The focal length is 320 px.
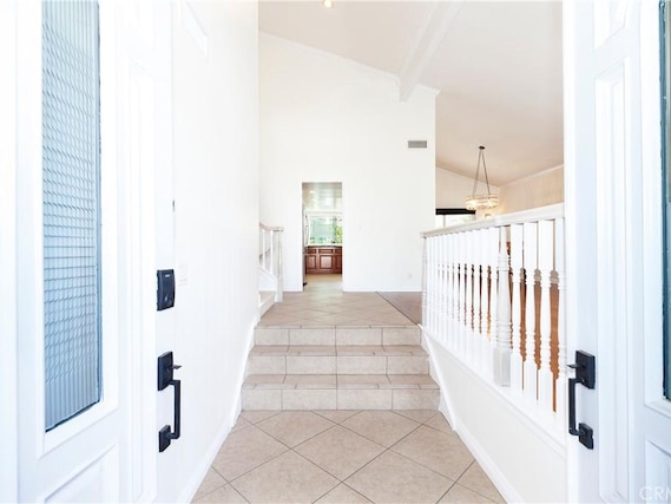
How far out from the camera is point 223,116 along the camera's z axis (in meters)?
2.10

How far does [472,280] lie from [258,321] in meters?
1.96

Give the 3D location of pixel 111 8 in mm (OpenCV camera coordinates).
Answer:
(-477, -516, 677)

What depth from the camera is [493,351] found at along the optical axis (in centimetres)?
175

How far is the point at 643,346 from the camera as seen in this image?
0.68 meters

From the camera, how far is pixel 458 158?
339 inches

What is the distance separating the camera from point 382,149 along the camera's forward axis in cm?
566

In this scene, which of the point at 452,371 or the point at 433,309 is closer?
the point at 452,371

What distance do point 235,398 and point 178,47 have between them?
2.19m

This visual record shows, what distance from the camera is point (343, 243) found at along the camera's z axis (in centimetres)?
576

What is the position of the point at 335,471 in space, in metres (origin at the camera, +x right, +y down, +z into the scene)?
(0.00, 1.22, 1.80)

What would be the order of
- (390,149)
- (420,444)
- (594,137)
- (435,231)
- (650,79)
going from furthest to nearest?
(390,149), (435,231), (420,444), (594,137), (650,79)

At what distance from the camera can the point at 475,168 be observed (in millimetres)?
9019

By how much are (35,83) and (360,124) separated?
5575 mm

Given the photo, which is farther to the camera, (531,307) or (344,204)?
(344,204)

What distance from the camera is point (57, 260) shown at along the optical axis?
59 centimetres

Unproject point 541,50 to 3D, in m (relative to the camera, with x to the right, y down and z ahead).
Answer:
(2.36, -2.31, 3.79)

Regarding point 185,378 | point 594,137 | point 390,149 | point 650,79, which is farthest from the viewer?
point 390,149

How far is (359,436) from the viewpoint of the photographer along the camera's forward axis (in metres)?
2.15

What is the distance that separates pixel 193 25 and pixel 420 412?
2.86 m

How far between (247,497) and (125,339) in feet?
4.48

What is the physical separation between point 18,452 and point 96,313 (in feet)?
0.89
